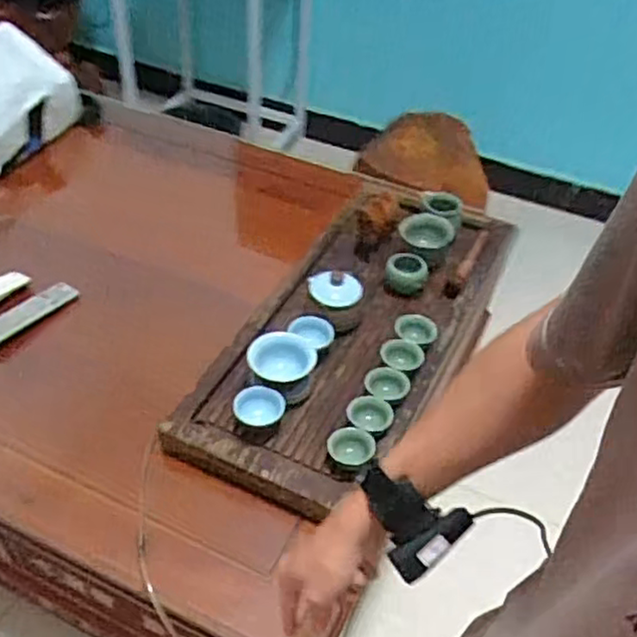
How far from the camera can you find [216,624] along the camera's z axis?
74.3 cm

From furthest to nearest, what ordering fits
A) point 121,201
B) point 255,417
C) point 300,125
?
1. point 300,125
2. point 121,201
3. point 255,417

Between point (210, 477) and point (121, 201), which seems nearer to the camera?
point (210, 477)

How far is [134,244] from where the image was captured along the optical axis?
1546mm

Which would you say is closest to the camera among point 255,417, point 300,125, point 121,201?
point 255,417

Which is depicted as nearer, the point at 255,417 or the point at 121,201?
the point at 255,417

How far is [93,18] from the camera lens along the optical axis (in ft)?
8.230

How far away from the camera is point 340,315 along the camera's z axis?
1030 mm

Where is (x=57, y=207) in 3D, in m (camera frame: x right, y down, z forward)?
(-0.566, -0.231, 1.467)

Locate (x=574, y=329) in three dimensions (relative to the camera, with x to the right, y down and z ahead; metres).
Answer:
(0.130, 0.008, 0.357)

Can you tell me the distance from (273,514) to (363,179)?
0.804 metres

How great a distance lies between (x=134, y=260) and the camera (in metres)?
1.545

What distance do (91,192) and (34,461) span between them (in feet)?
2.617

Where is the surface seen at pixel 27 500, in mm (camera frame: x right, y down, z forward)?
(-377, 234, 817)

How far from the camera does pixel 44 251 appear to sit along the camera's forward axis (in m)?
1.463

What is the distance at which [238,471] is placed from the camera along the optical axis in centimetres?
85.9

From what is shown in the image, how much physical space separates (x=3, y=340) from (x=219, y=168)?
670 mm

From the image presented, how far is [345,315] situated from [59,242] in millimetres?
748

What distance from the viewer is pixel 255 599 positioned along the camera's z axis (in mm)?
763

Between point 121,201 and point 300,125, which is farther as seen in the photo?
point 300,125

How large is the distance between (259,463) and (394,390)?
0.222m

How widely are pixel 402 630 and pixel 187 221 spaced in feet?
3.135

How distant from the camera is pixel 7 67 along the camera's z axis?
1.374 meters
